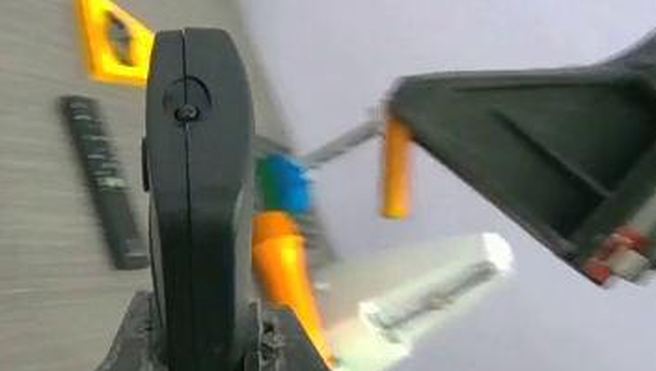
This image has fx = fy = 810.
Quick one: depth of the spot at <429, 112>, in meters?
Approx. 0.283m
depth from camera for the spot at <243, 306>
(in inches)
Approx. 4.3in
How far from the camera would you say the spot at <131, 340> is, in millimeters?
Approx. 113mm
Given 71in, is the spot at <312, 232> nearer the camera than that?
Yes
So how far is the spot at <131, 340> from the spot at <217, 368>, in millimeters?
Approx. 14mm
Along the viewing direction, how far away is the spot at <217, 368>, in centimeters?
Approx. 10.8cm
